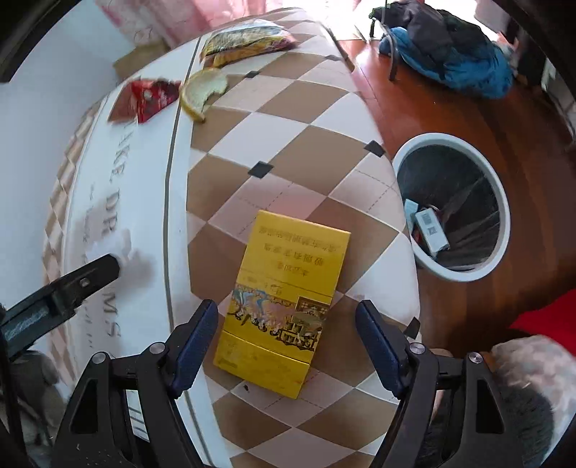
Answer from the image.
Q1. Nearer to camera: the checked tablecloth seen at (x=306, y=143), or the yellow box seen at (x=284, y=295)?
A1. the yellow box

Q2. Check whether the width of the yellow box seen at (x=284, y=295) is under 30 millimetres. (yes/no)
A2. no

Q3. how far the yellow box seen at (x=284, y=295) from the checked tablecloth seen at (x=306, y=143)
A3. about 104 millimetres

